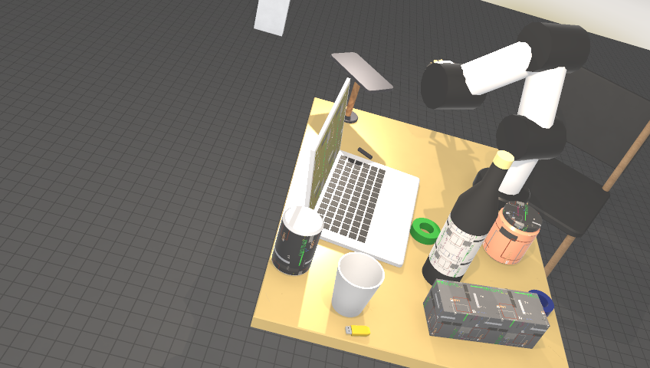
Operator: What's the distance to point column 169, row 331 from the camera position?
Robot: Around 1.89 metres.
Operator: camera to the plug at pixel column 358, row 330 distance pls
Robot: Estimated at 0.98 metres.
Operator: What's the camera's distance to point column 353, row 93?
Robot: 1.47 metres or so.
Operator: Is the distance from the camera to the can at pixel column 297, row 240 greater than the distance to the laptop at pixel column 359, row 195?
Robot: No.
